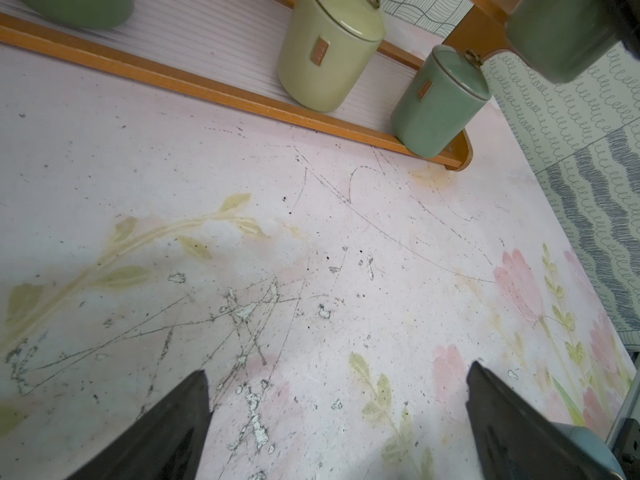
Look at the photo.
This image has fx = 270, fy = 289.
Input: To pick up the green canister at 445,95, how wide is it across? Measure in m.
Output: 0.074 m
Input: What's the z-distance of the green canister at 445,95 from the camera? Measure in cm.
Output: 27.3 cm
